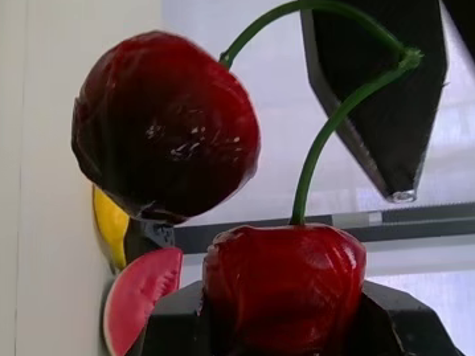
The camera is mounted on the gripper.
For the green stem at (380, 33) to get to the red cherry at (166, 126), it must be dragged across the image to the left.
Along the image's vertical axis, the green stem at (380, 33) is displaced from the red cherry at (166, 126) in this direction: up.
